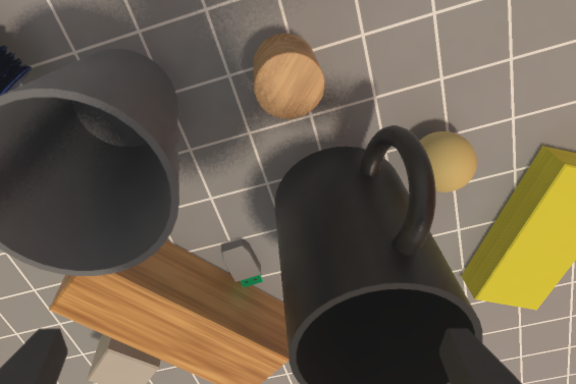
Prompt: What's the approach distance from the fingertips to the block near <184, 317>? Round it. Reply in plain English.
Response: Roughly 9 cm ahead of the tips.

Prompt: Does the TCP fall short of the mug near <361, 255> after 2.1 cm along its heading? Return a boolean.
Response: True

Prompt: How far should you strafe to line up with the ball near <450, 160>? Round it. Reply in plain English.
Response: It's 10 cm right.

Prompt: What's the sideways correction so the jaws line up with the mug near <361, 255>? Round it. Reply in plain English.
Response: 4 cm right.

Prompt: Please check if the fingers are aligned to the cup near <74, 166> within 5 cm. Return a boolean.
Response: False

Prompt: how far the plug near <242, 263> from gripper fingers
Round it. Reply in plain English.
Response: My estimate: 16 cm.

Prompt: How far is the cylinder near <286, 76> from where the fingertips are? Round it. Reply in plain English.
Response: Something like 12 cm.

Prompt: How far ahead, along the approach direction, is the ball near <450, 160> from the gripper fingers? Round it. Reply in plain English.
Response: Around 11 cm to go.

